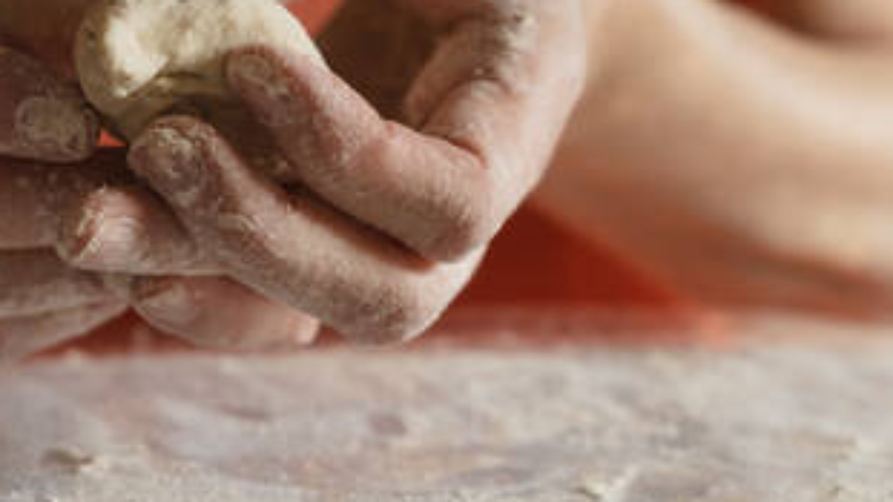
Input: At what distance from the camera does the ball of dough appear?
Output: Roughly 35.3 cm
